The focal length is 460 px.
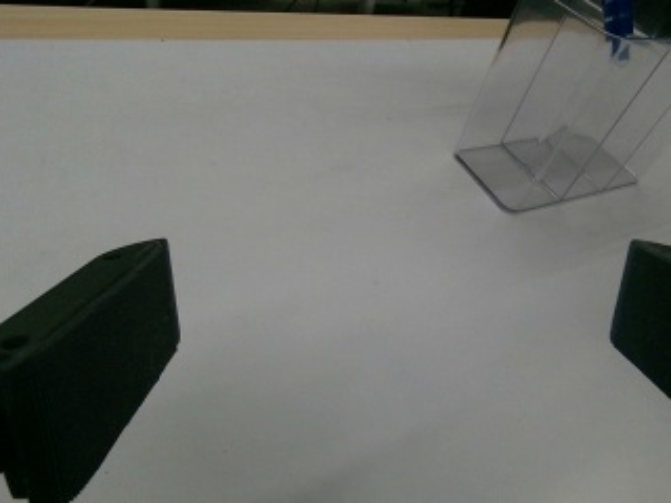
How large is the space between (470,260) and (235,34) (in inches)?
11.32

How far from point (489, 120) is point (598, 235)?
0.092 m

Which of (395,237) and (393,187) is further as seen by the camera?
(393,187)

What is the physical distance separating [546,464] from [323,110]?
230 millimetres

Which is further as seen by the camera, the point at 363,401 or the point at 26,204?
the point at 26,204

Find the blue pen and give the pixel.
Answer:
(615, 17)

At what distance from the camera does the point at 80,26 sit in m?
0.348

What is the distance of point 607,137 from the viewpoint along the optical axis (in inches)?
9.09

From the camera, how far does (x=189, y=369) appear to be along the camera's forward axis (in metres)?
0.164

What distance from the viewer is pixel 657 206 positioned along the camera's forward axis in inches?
11.18

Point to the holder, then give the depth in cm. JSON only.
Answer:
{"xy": [581, 116], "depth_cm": 20.8}

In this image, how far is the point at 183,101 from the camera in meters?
0.271

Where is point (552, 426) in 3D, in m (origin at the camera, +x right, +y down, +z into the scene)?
(0.084, 0.068, 0.170)

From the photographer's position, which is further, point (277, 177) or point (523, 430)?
point (277, 177)

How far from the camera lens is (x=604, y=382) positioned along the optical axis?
187 millimetres

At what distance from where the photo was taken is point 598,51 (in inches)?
7.38

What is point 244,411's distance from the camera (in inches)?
6.18

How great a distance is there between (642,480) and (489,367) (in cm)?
6.7

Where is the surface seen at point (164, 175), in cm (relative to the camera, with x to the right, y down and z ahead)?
(-8.3, -3.7, 22.8)
